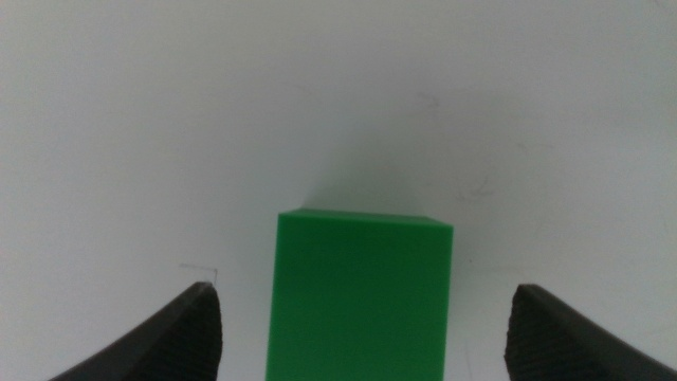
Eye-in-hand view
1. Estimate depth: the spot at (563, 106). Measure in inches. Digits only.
7.0
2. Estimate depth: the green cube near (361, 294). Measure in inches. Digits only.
5.2
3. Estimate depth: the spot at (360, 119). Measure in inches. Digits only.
7.1
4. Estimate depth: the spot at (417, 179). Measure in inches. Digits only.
7.0
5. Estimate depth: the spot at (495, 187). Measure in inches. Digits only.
7.0
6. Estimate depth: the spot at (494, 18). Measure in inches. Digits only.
7.1
